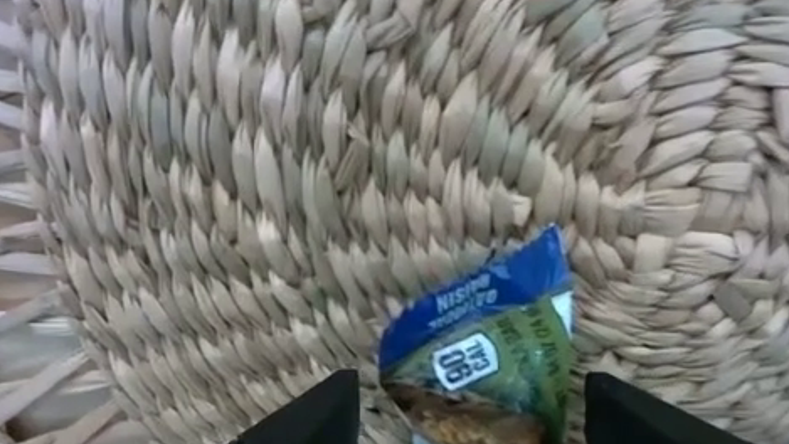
jaw alignment to the wicker basket at 7,419 - 10.8 cm left / 1.5 cm down
fingers to the wicker basket at 7,419 forward along the gripper's axis - 1.3 cm
